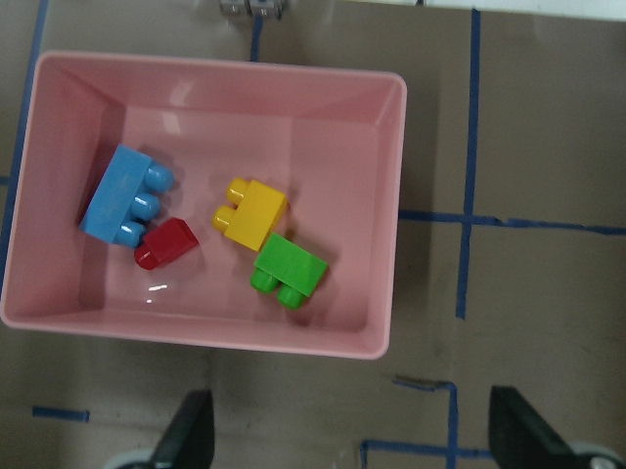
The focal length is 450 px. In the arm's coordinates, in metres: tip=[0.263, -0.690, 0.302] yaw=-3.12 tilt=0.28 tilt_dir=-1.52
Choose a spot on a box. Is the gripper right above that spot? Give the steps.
Box: pixel (385, 194)
Going straight down, the gripper lands at: (336, 352)
Gap right in the image ≈ 0.050 m
Gap up in the image ≈ 0.136 m
Image right, in the arm's axes = (cos(yaw), sin(yaw)) = (cos(-3.12), sin(-3.12)) = (-1.000, -0.022)
Image up, in the arm's axes = (-sin(yaw), cos(yaw)) = (0.022, -1.000)
Move = gap right × image right + gap up × image up = 0.050 × (-1.000, -0.022) + 0.136 × (0.022, -1.000) = (-0.047, -0.137) m
Goal = tip + move = (0.263, -0.690) + (-0.047, -0.137) = (0.216, -0.827) m
Length of the move = √((-0.047)² + (-0.137)²) = 0.145 m
Lined up (within 0.02 m)? 0.145 ≥ 0.02, so no
